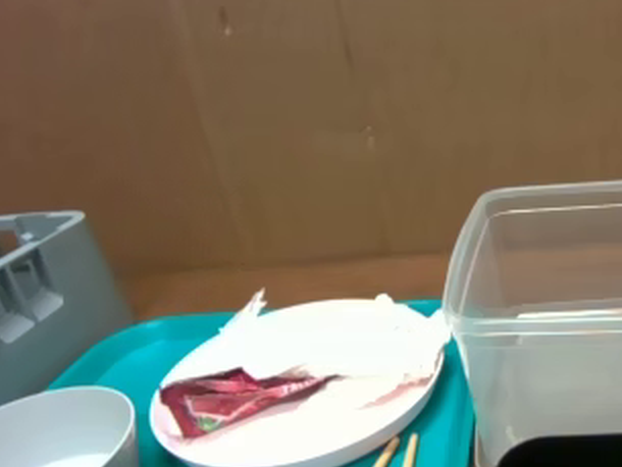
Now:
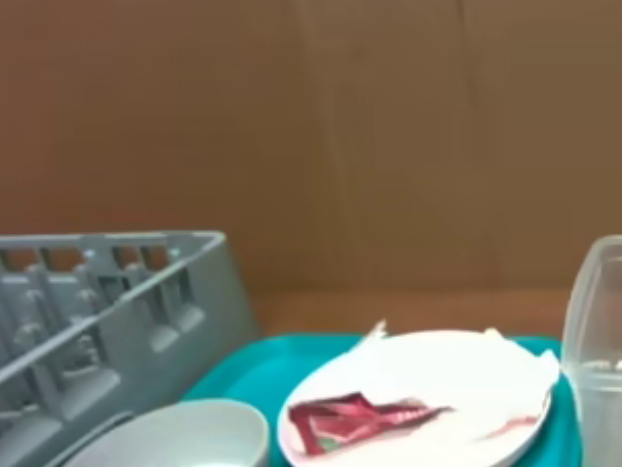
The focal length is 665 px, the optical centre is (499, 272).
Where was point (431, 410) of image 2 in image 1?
[318, 380]
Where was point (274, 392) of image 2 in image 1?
[147, 377]
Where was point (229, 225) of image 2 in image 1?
[90, 205]
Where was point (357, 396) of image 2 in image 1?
[238, 372]
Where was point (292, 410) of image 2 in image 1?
[165, 392]
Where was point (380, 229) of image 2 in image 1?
[261, 200]
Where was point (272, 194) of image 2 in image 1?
[138, 168]
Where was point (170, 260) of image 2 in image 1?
[20, 244]
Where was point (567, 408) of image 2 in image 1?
[459, 367]
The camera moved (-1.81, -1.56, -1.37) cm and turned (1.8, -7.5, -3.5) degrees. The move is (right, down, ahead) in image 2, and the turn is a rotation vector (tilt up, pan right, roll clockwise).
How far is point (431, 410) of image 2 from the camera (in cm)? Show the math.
Same point in image 1: (318, 380)
Lens distortion: small
With the camera's turn undone = (318, 380) rotated by (-1.8, 7.5, 3.5) degrees = (401, 390)
Disparity in x = 401 - 431 = -30 px
Pixels from centre = 401 - 499 = -98 px
Depth = (focal length * move right - pixels from centre * move ahead) / disparity = (665 * (-1.81) - (-98) * (-1.37)) / (-30) = (-1203.65 - 134.26) / (-30) = -1337.91 / (-30) = 44.6 cm
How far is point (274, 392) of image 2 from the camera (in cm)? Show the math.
Same point in image 1: (147, 377)
Lens distortion: small
With the camera's turn undone = (147, 377) rotated by (-1.8, 7.5, 3.5) degrees = (244, 374)
Disparity in x = 244 - 274 = -30 px
Pixels from centre = 244 - 499 = -255 px
Depth = (focal length * move right - pixels from centre * move ahead) / disparity = (665 * (-1.81) - (-255) * (-1.37)) / (-30) = (-1203.65 - 349.35) / (-30) = -1553 / (-30) = 51.8 cm
